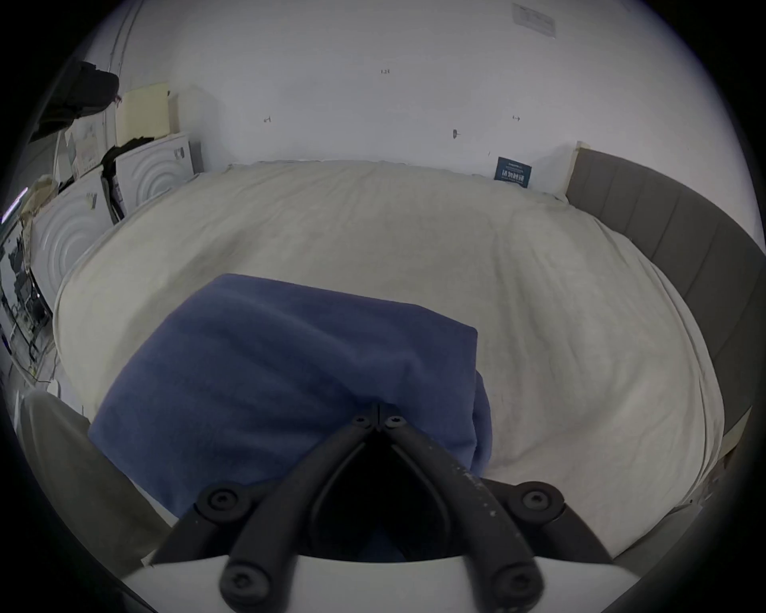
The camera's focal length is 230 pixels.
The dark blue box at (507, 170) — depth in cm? 84.6 centimeters
